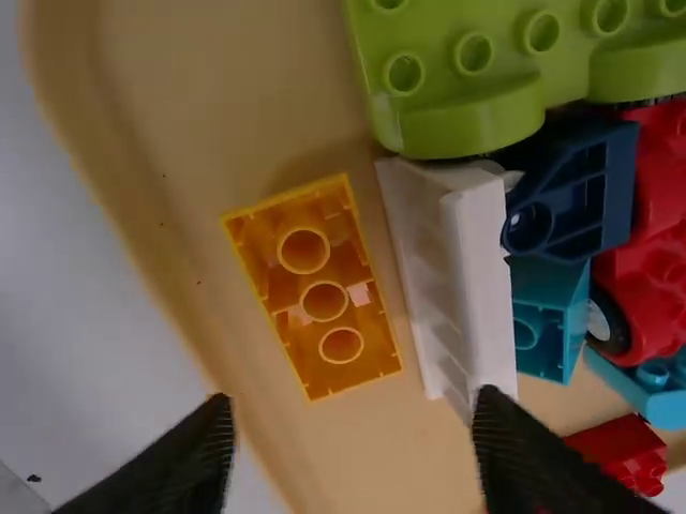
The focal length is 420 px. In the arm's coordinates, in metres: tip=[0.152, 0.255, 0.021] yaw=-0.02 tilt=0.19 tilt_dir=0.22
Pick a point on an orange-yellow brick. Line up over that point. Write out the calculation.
Orange-yellow brick: at (324, 303)
Going straight down, the gripper lands at: (333, 335)
Gap right in the image ~ -0.002 m
Gap up in the image ~ 0.010 m
Image right, in the arm's axes = (cos(yaw), sin(yaw)) = (cos(-0.02), sin(-0.02)) = (1.000, -0.020)
Image up, in the arm's axes = (-sin(yaw), cos(yaw)) = (0.020, 1.000)
Move = gap right * image right + gap up * image up = -0.002 * (1.000, -0.020) + 0.010 * (0.020, 1.000) = (-0.002, 0.010) m
Goal = tip + move = (0.152, 0.255) + (-0.002, 0.010) = (0.150, 0.265) m
Length of the move = sqrt((-0.002)**2 + 0.010**2) = 0.010 m
Lined up before the move (within 0.02 m)? 0.010 < 0.02, so yes
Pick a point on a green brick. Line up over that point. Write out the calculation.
Green brick: at (461, 75)
Going straight down, the gripper lands at: (333, 335)
Gap right in the image ~ 0.030 m
Gap up in the image ~ 0.071 m
Image right, in the arm's axes = (cos(yaw), sin(yaw)) = (cos(-0.02), sin(-0.02)) = (1.000, -0.020)
Image up, in the arm's axes = (-sin(yaw), cos(yaw)) = (0.020, 1.000)
Move = gap right * image right + gap up * image up = 0.030 * (1.000, -0.020) + 0.071 * (0.020, 1.000) = (0.031, 0.070) m
Goal = tip + move = (0.152, 0.255) + (0.031, 0.070) = (0.183, 0.325) m
Length of the move = sqrt(0.031**2 + 0.070**2) = 0.077 m
Lined up before the move (within 0.02 m)? 0.077 >= 0.02, so no
